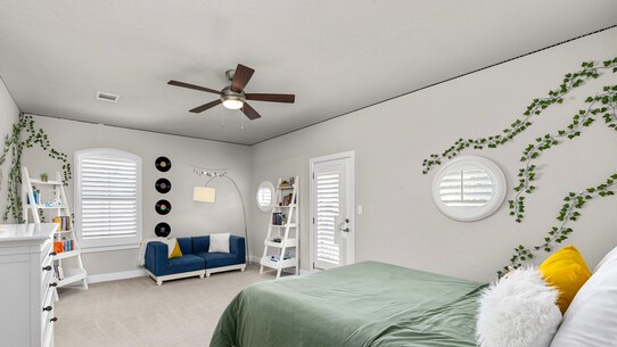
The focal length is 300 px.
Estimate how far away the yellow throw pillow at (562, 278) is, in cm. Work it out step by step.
Opposite edges: (546, 258), (571, 303)
Actual size: about 20.5 cm
Size in pixels = sqrt((571 - 546)^2 + (303 - 258)^2) = 51 px
Distance = focal length * actual size / size in pixels = 300 * 20.5 / 51 = 120.6 cm
